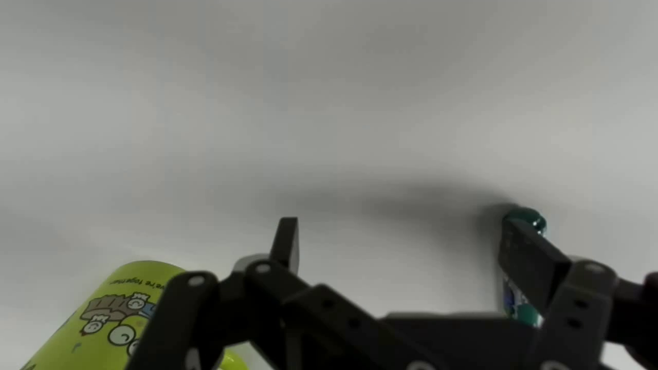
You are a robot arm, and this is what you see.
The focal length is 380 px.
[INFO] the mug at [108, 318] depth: 195 mm
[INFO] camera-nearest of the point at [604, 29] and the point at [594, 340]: The point at [594, 340]
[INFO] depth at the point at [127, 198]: 216 mm
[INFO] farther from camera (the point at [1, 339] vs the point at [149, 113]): The point at [1, 339]
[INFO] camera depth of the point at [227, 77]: 176 mm
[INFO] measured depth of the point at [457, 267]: 217 mm
